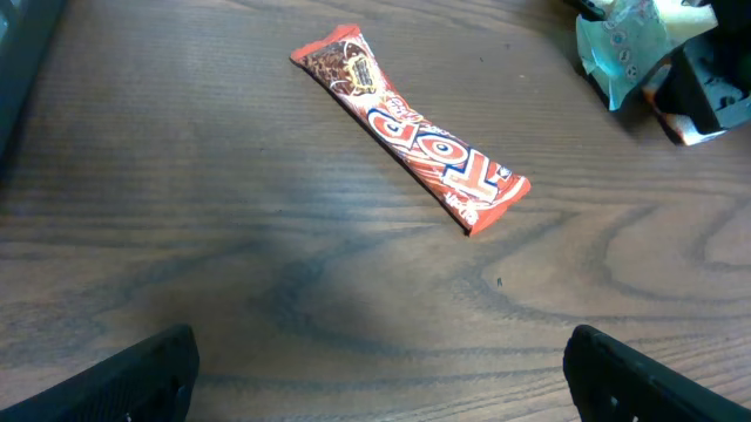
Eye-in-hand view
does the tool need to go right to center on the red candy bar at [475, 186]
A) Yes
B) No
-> A) Yes
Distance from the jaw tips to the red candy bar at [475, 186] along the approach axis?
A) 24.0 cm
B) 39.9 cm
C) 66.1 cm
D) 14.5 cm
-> D) 14.5 cm
